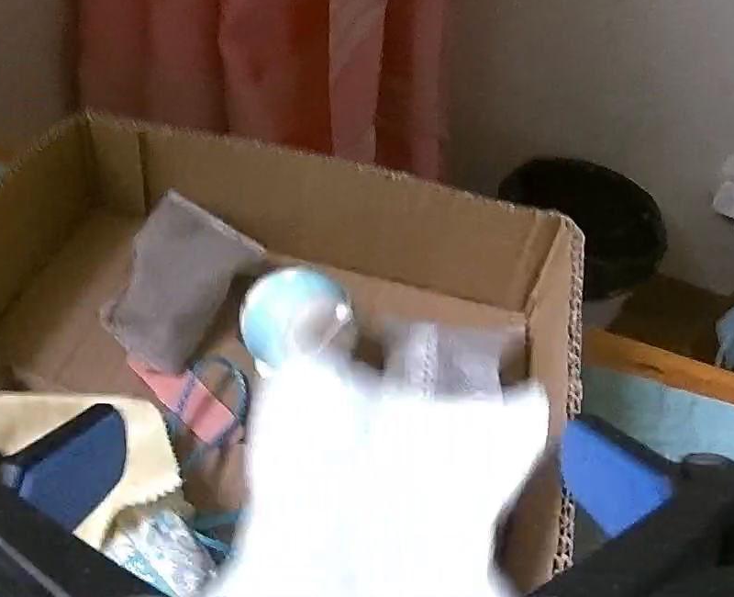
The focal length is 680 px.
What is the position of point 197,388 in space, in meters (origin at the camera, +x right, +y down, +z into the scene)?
(-0.073, 0.039, 0.287)

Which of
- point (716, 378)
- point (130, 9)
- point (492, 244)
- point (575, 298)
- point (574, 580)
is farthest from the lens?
point (130, 9)

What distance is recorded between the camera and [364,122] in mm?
691

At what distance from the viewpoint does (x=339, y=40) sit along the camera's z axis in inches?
23.40

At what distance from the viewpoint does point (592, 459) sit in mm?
118

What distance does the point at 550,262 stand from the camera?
0.317 metres

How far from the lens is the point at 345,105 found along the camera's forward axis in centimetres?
65.0

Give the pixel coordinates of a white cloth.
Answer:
[389, 473]

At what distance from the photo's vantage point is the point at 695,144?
38.49 inches

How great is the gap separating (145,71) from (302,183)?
38.2 cm

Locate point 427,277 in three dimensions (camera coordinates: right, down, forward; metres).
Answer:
(0.030, -0.010, 0.344)

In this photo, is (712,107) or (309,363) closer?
(309,363)

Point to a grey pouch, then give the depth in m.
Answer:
(178,289), 0.299 m

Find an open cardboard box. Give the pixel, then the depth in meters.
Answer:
[563,363], 0.254 meters

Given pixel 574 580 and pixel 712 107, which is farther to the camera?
pixel 712 107

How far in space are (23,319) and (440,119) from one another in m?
0.653

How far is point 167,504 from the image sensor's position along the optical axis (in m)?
0.223

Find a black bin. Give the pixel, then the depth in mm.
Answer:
[600,225], 1030 mm

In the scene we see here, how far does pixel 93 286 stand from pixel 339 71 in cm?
37.5

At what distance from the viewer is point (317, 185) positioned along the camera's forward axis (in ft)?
1.054

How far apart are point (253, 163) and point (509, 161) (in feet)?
2.706

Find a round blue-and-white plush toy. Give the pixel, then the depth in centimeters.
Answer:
[293, 321], 26.6 centimeters

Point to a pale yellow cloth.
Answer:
(40, 427)
